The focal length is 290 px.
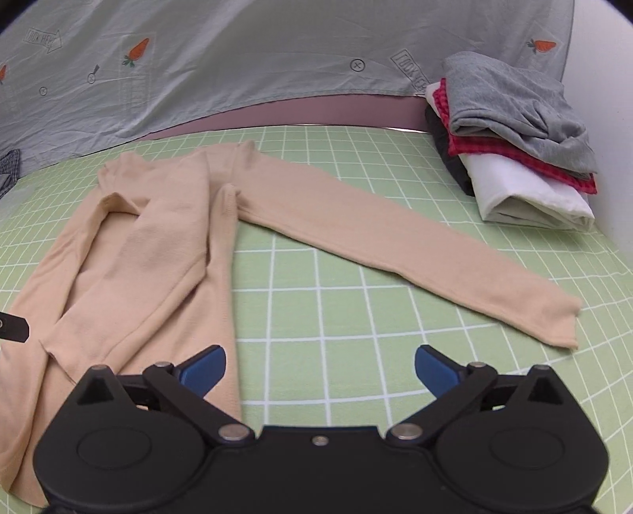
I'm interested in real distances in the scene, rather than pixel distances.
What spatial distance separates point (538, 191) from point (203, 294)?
365mm

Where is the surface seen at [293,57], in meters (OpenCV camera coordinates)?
(-0.055, -0.406, 0.444)

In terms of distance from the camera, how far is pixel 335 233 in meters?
0.284

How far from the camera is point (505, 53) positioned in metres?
0.396

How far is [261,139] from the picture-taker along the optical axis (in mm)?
458

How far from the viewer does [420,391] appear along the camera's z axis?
6.95 inches

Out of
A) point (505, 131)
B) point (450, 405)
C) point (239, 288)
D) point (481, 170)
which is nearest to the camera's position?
point (450, 405)

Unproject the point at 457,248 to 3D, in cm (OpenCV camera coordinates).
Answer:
(13.8, -2.6, 27.7)

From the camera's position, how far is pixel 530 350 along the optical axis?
195mm

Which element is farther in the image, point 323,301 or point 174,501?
point 323,301

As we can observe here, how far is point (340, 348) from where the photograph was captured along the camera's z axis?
199 millimetres

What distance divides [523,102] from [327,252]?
1.143 ft

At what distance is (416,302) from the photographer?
229 mm

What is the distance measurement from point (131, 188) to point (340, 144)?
33.0 centimetres

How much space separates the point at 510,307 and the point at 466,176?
0.205 m

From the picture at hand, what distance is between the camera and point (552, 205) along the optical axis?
0.265m

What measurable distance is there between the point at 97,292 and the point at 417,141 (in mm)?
542

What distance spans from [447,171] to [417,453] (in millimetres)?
445

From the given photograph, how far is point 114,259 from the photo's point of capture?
0.225 meters

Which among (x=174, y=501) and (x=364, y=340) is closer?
(x=174, y=501)

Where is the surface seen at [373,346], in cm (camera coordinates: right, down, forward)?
(3.5, 5.1, 20.0)

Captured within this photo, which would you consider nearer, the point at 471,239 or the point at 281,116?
the point at 471,239

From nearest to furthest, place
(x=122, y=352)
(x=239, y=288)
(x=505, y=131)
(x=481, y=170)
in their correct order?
(x=122, y=352) → (x=239, y=288) → (x=505, y=131) → (x=481, y=170)
